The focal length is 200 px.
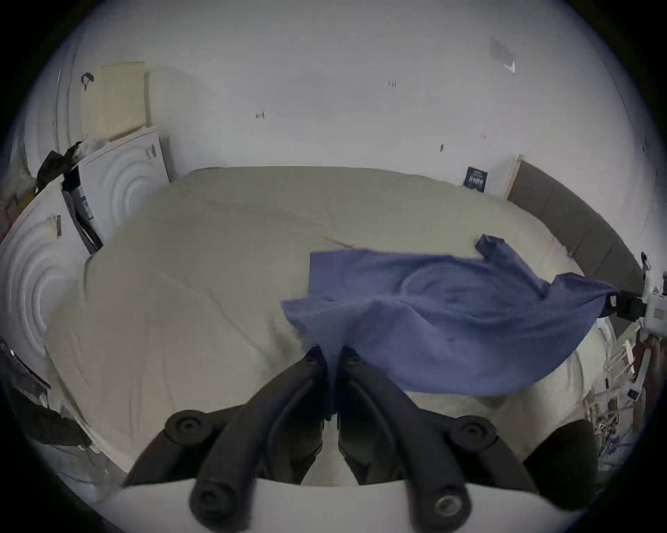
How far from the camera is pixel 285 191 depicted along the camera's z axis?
0.622 metres

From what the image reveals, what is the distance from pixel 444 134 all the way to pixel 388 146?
34.0cm

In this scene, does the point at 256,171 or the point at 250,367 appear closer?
the point at 250,367

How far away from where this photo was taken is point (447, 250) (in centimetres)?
43.3

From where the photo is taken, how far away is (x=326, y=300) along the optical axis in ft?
0.967

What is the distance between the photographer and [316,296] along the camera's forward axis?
302 mm

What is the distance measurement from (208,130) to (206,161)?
18.7 cm

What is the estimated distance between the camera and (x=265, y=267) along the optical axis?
356mm

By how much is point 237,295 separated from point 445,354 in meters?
0.338

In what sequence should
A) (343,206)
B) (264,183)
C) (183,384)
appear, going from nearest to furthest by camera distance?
(183,384) → (343,206) → (264,183)

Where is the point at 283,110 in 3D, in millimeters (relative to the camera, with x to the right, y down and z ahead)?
(-246, -774, 754)

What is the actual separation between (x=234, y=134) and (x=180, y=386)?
1.123 m

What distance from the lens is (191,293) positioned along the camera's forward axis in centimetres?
29.8

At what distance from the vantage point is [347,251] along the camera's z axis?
0.383m

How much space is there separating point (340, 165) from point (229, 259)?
0.836m

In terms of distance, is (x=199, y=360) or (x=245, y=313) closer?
(x=199, y=360)

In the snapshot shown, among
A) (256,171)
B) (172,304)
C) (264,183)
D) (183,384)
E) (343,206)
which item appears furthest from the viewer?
(256,171)

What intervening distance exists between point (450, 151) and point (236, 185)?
1117mm

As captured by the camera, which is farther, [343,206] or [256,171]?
[256,171]

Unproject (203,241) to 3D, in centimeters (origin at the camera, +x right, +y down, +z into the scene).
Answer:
(-31.0, -6.2, 40.0)

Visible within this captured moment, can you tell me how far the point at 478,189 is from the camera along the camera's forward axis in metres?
1.007

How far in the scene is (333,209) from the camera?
535 millimetres

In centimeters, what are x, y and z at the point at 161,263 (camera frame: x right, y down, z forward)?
(-39.7, -0.8, 34.0)
